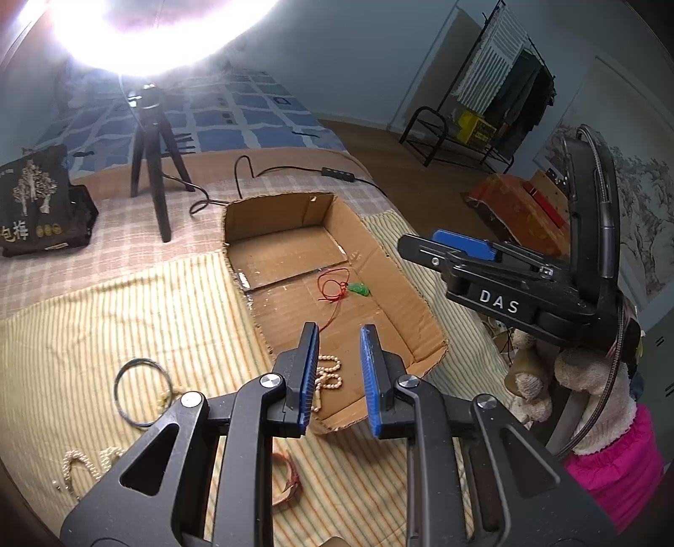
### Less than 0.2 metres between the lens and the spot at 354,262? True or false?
False

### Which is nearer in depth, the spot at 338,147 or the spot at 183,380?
spot at 183,380

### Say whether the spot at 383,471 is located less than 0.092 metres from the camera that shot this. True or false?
False

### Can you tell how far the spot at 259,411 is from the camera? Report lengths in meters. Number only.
0.062

